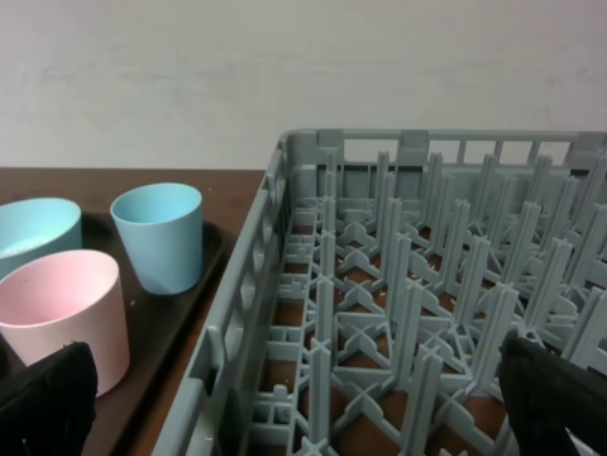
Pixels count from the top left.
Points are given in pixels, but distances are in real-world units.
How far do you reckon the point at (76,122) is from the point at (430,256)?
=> ~54.8 centimetres
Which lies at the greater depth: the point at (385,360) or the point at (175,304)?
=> The point at (175,304)
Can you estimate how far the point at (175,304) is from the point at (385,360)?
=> ~18.7 centimetres
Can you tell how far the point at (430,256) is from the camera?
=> ~41.3 centimetres
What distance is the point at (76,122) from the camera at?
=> ~61.2 centimetres
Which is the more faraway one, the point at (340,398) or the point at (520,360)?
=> The point at (340,398)
